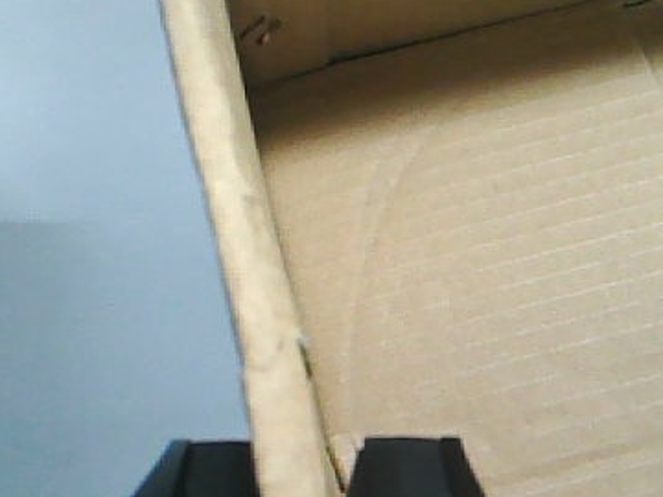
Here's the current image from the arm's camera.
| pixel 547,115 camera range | 0.321 metres |
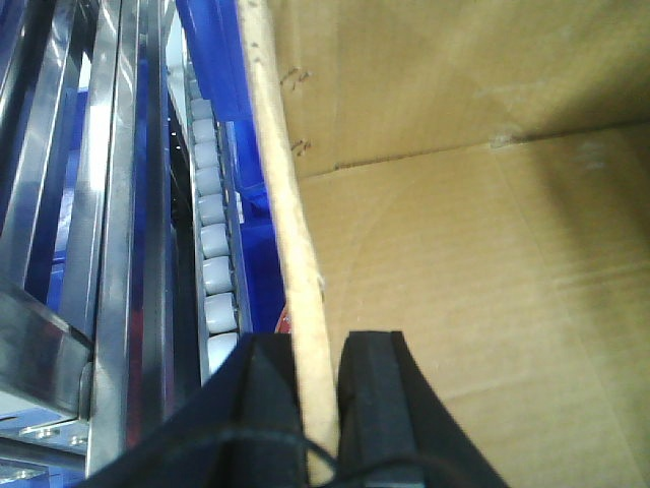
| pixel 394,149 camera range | 0.332 metres |
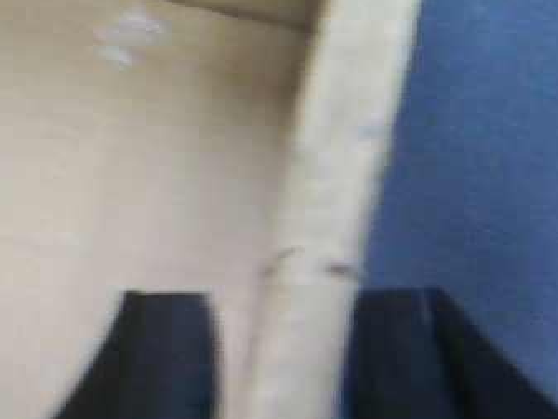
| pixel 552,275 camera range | 0.310 metres |
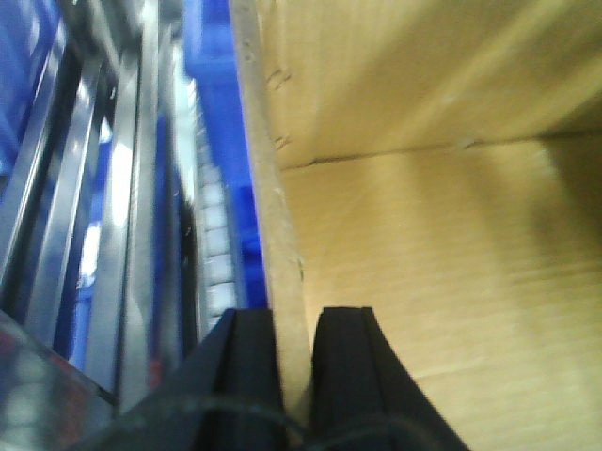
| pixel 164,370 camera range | 0.400 metres |
